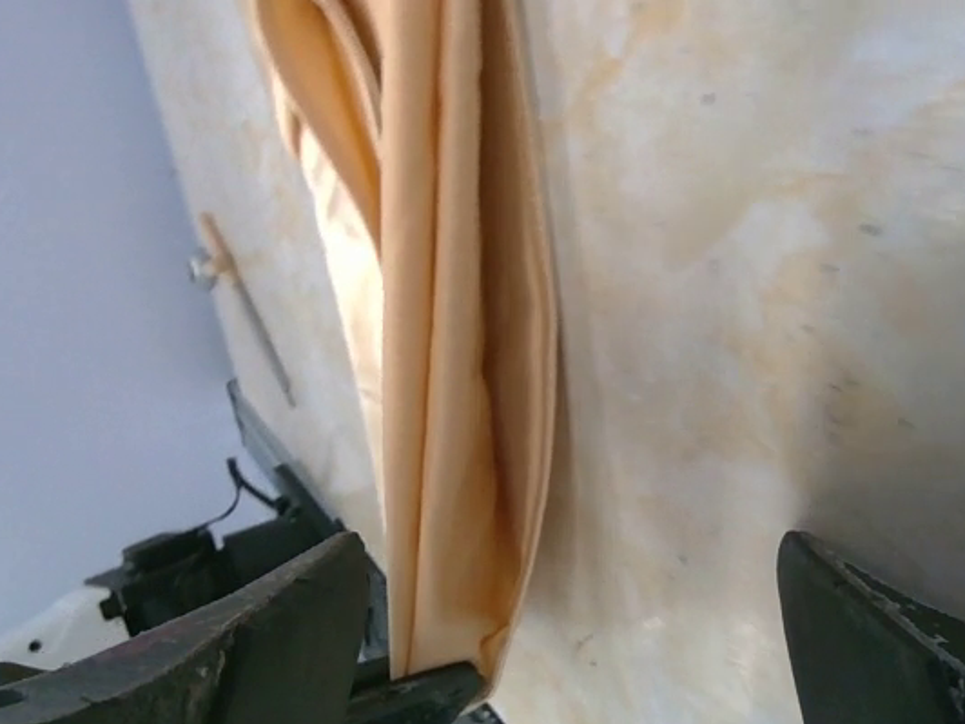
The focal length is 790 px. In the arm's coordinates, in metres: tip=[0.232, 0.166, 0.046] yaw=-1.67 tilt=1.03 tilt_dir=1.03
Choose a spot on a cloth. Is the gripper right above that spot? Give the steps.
Cloth: at (398, 80)
Going straight down, the gripper lands at: (717, 493)
Error right in the picture ≈ -0.088 m
Error up in the picture ≈ 0.076 m
Picture right, in the arm's axes = (cos(yaw), sin(yaw)) = (cos(-1.67), sin(-1.67)) = (-0.099, -0.995)
Picture up, in the arm's axes = (-sin(yaw), cos(yaw)) = (0.995, -0.099)
Move = error right * picture right + error up * picture up = -0.088 * (-0.099, -0.995) + 0.076 * (0.995, -0.099) = (0.084, 0.080) m
Target = tip + move = (0.232, 0.166) + (0.084, 0.080) = (0.316, 0.246) m
Length of the move = sqrt(0.084^2 + 0.080^2) = 0.116 m
Lined up (within 0.02 m)? 0.116 >= 0.02, so no
